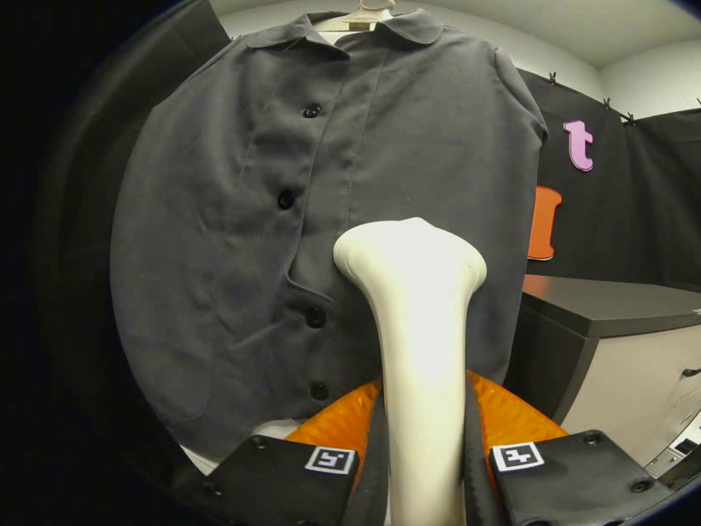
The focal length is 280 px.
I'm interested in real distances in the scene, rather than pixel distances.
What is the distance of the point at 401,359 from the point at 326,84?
285mm

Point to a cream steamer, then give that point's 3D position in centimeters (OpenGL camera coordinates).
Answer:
(416, 330), at (2.8, -3.5, -12.0)

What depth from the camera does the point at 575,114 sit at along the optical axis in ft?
2.698

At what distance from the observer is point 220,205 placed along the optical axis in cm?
23.0

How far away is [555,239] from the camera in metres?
0.887

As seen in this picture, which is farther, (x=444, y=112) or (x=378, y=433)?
(x=444, y=112)

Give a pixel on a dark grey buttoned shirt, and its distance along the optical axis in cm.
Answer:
[258,227], 23.0 cm

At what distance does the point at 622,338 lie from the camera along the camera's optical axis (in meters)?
0.136

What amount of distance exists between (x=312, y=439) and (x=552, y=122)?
138.9cm

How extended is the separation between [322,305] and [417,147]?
0.575 ft

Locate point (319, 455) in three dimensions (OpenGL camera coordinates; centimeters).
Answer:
(-1.5, -6.7, -6.7)

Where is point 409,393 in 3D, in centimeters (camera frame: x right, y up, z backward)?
(2.1, -6.3, -10.4)

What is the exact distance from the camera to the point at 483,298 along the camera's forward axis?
0.209m

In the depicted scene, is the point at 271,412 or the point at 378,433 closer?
the point at 378,433

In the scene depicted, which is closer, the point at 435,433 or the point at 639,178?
the point at 435,433

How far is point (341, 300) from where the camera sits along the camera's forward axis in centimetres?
22.1

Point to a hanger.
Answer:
(369,14)

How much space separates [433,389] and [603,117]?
1.697m

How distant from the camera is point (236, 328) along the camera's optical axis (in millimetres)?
228

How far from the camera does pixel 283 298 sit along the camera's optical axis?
0.219 m
